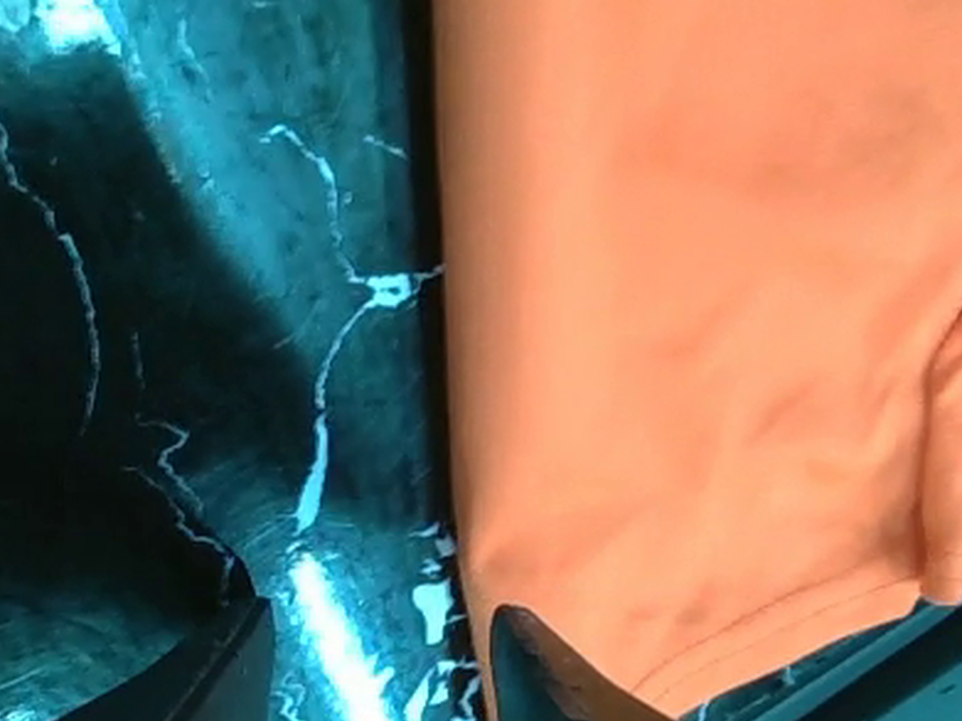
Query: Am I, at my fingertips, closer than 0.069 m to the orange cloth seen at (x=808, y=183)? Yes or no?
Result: No
